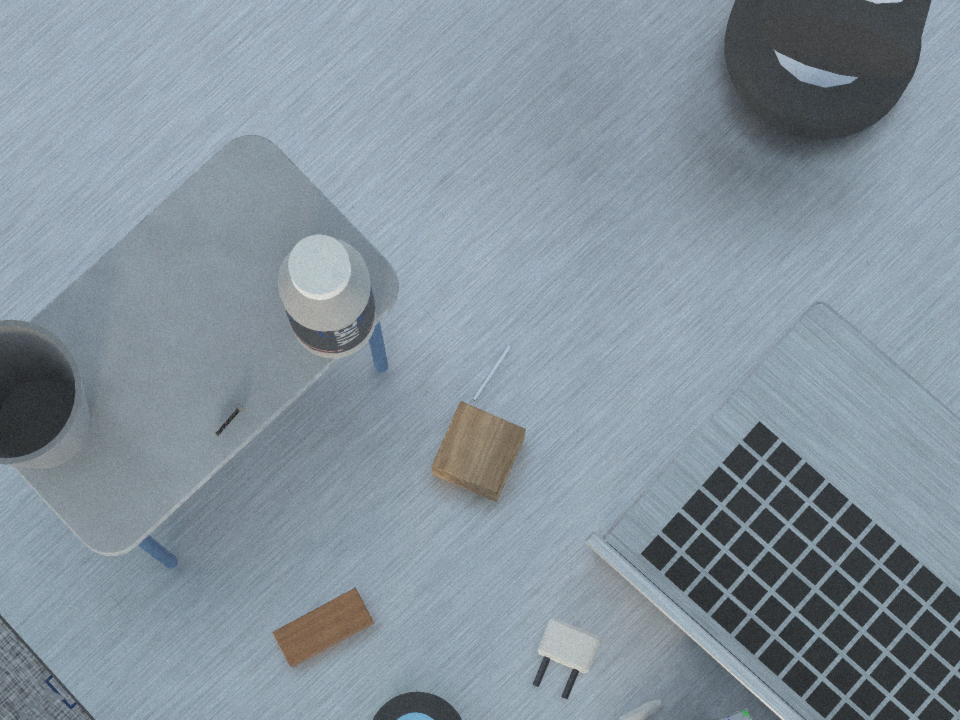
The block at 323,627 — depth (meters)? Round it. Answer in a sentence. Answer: The depth is 1.5 m.
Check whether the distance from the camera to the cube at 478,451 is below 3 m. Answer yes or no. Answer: yes
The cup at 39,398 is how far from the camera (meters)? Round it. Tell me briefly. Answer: Estimated at 1.3 m.
